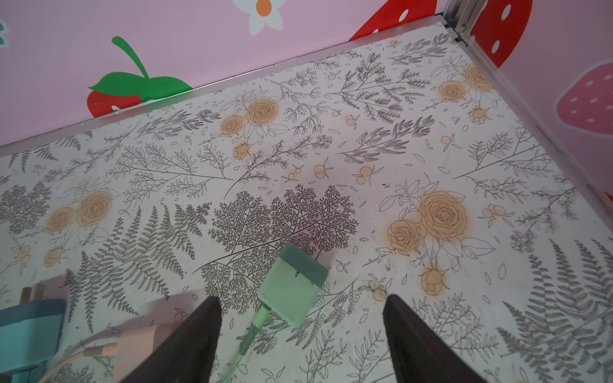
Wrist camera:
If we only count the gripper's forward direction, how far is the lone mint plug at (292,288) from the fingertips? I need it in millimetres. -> Approx. 53 millimeters.
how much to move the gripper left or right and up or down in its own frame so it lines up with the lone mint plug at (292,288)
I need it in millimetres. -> Left: 9 millimeters / down: 50 millimeters.
